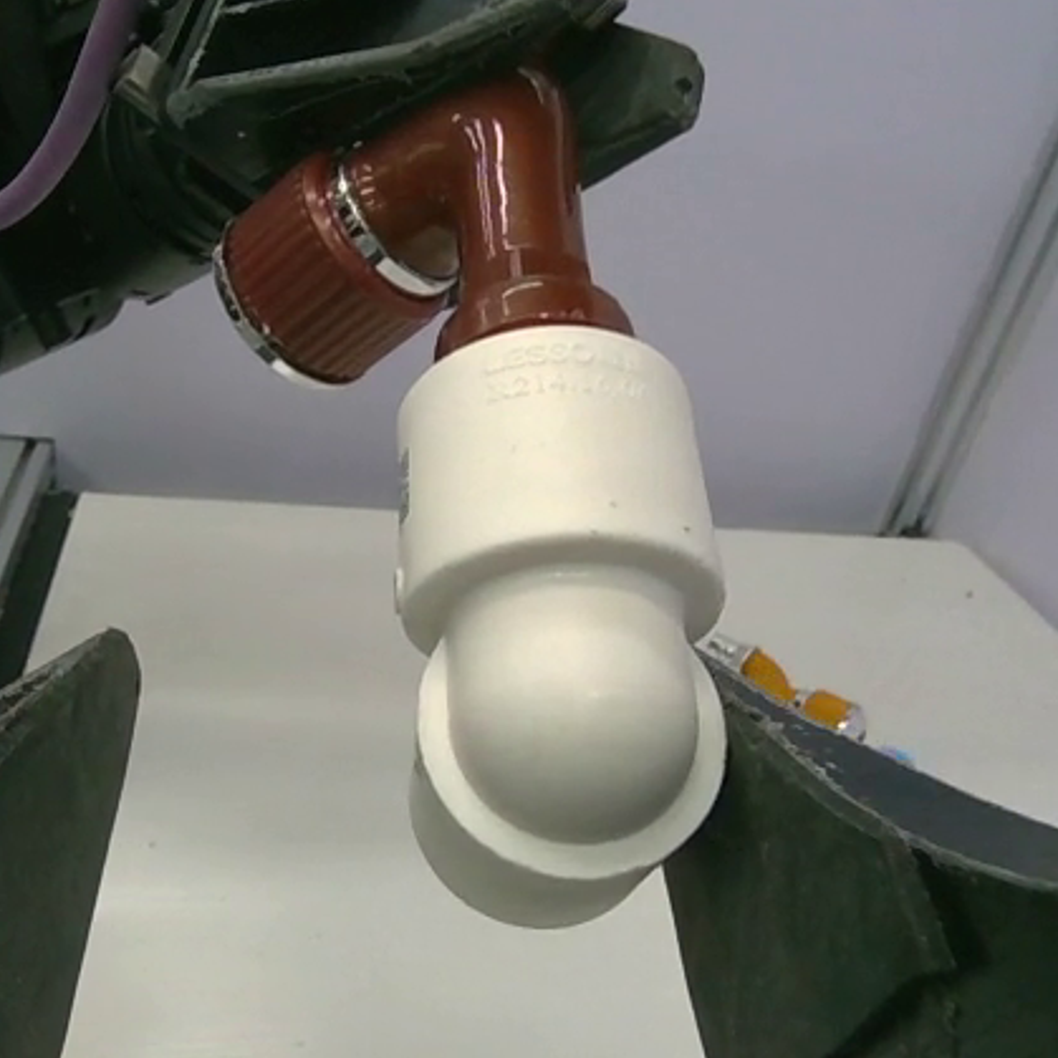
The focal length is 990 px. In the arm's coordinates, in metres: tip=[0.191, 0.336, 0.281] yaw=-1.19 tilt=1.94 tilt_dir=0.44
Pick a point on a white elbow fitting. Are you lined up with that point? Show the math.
White elbow fitting: at (559, 592)
Where the gripper would land if it went straight down: (386, 660)
Offset right in the picture ≈ 0.012 m
Offset up in the picture ≈ -0.036 m, after correcting for the viewing angle (in raw pixels, the point is above the landing spot)
Picture right, in the arm's axes = (cos(yaw), sin(yaw)) = (cos(-1.19), sin(-1.19)) = (0.372, -0.928)
Picture up, in the arm's axes = (-sin(yaw), cos(yaw)) = (0.928, 0.372)
Move = offset right × picture right + offset up × picture up = 0.012 × (0.372, -0.928) + (-0.036) × (0.928, 0.372) = (-0.029, -0.025) m
New position = tip + move = (0.191, 0.336) + (-0.029, -0.025) = (0.162, 0.311) m
Distance to move = √((-0.029)² + (-0.025)²) = 0.038 m
Lined up (within 0.02 m)? 0.038 ≥ 0.02, so no
